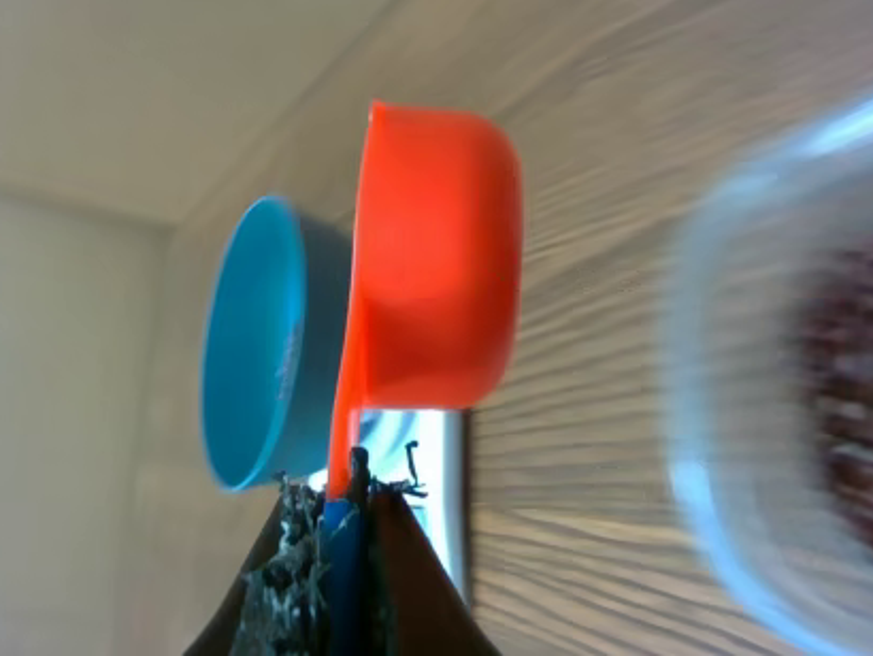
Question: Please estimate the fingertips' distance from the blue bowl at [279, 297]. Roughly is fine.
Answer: 0.38 m

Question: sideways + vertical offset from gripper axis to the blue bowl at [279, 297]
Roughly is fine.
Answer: left: 0.06 m and down: 0.14 m

